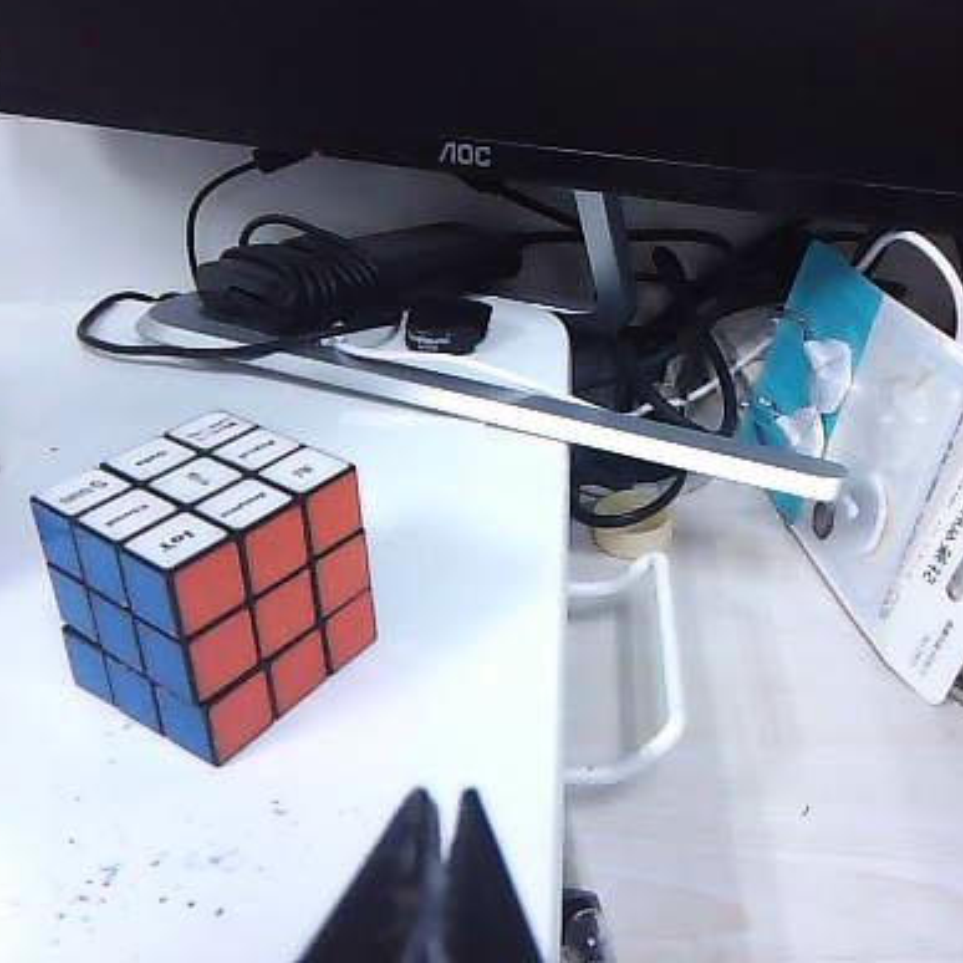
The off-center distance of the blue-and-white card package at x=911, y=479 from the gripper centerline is 5.1 in to the right.
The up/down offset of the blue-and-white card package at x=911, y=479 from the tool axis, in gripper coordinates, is 6.2 in down.
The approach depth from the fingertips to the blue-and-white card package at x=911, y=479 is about 10.0 in.
